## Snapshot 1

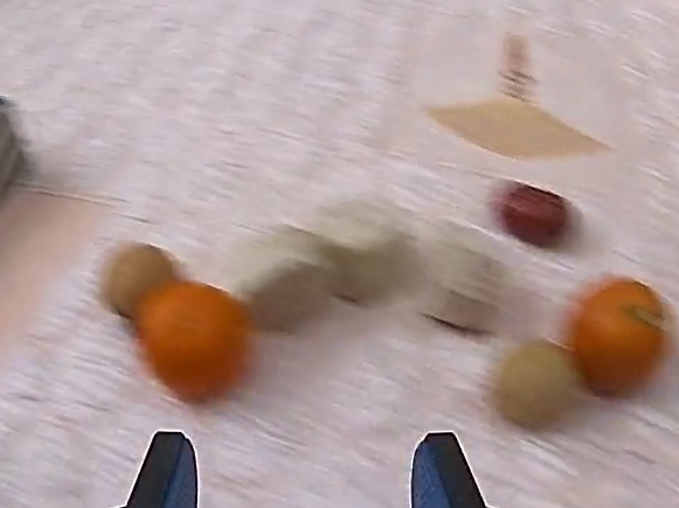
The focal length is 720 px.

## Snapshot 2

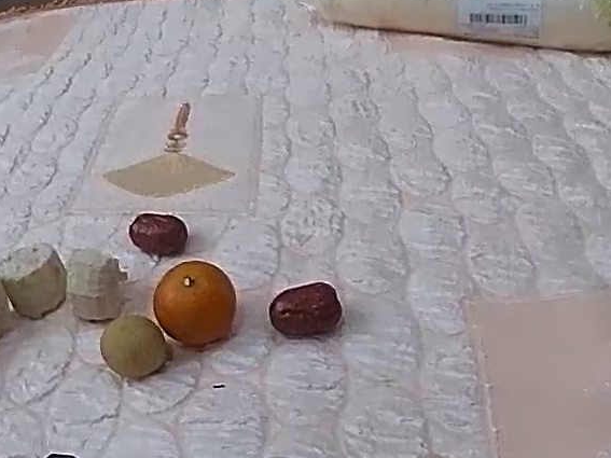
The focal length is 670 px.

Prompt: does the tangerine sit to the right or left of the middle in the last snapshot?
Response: left

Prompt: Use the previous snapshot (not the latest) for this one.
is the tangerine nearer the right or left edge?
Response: left

